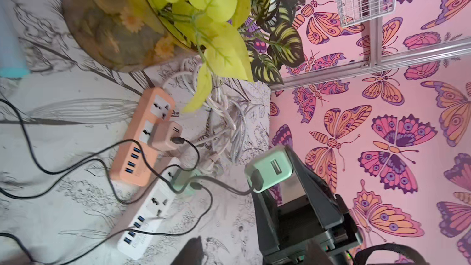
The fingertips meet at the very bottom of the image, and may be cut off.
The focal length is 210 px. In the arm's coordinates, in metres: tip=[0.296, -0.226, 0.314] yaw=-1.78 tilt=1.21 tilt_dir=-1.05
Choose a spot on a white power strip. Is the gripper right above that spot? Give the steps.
White power strip: at (144, 214)
Spot straight below the gripper: (3, 209)
Error right in the image ~ 0.145 m
Error up in the image ~ -0.021 m
Image right, in the arm's axes = (cos(yaw), sin(yaw)) = (cos(-1.78), sin(-1.78)) = (-0.208, -0.978)
Image up, in the arm's axes = (-sin(yaw), cos(yaw)) = (0.978, -0.208)
Move = error right * image right + error up * image up = 0.145 * (-0.208, -0.978) + (-0.021) * (0.978, -0.208) = (-0.051, -0.137) m
New position = tip + move = (0.296, -0.226) + (-0.051, -0.137) = (0.245, -0.363) m
Distance to move = sqrt((-0.051)**2 + (-0.137)**2) = 0.146 m
Lined up (within 0.02 m)? 0.146 >= 0.02, so no
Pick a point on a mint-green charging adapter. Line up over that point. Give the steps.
Mint-green charging adapter: at (272, 164)
Spot straight below the gripper: (3, 209)
Error right in the image ~ 0.082 m
Error up in the image ~ 0.041 m
Image right, in the arm's axes = (cos(yaw), sin(yaw)) = (cos(-1.78), sin(-1.78)) = (-0.208, -0.978)
Image up, in the arm's axes = (-sin(yaw), cos(yaw)) = (0.978, -0.208)
Move = error right * image right + error up * image up = 0.082 * (-0.208, -0.978) + 0.041 * (0.978, -0.208) = (0.023, -0.089) m
New position = tip + move = (0.296, -0.226) + (0.023, -0.089) = (0.319, -0.315) m
Distance to move = sqrt(0.023**2 + (-0.089)**2) = 0.092 m
Lined up before moving (within 0.02 m)? 0.092 >= 0.02, so no
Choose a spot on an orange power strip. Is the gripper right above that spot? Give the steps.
Orange power strip: at (129, 169)
Spot straight below the gripper: (3, 209)
Error right in the image ~ 0.113 m
Error up in the image ~ 0.044 m
Image right, in the arm's axes = (cos(yaw), sin(yaw)) = (cos(-1.78), sin(-1.78)) = (-0.208, -0.978)
Image up, in the arm's axes = (-sin(yaw), cos(yaw)) = (0.978, -0.208)
Move = error right * image right + error up * image up = 0.113 * (-0.208, -0.978) + 0.044 * (0.978, -0.208) = (0.020, -0.120) m
New position = tip + move = (0.296, -0.226) + (0.020, -0.120) = (0.316, -0.346) m
Distance to move = sqrt(0.020**2 + (-0.120)**2) = 0.122 m
Lined up (within 0.02 m)? 0.122 >= 0.02, so no
